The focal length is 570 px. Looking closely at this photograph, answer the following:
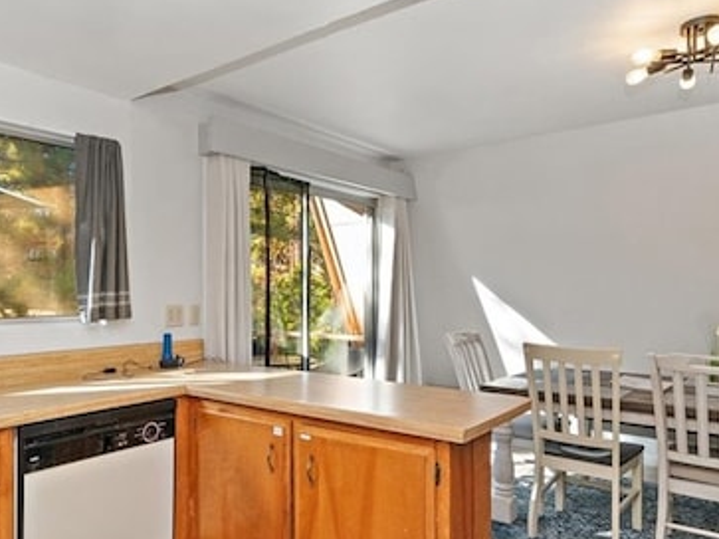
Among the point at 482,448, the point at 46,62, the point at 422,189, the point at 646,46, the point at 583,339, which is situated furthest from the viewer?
the point at 422,189

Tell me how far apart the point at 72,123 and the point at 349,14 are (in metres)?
1.48

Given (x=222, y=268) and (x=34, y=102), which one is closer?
(x=34, y=102)

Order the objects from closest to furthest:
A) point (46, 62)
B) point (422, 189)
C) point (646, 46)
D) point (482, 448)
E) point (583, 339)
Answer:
point (482, 448) < point (46, 62) < point (646, 46) < point (583, 339) < point (422, 189)

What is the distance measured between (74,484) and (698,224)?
4.01m

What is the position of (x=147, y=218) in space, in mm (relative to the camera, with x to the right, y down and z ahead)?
(-1153, -270, 2982)

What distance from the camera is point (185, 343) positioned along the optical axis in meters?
3.12

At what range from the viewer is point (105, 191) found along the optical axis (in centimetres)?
274

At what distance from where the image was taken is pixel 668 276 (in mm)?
4084

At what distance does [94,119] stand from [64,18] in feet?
2.56

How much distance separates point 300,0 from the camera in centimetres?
201

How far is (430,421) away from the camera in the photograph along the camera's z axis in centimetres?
164

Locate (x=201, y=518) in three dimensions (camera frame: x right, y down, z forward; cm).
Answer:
(-67, 104, 226)

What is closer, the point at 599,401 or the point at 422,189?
the point at 599,401

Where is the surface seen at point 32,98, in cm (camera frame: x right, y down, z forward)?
(-152, -79, 254)

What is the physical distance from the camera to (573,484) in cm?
377

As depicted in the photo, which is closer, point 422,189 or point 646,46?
point 646,46

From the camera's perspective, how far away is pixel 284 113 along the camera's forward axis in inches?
149

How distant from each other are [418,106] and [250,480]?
261 cm

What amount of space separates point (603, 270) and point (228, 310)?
275 centimetres

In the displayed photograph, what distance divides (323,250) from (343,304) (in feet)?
1.75

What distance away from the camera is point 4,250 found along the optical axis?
8.16 feet

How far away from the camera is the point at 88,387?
7.50 ft
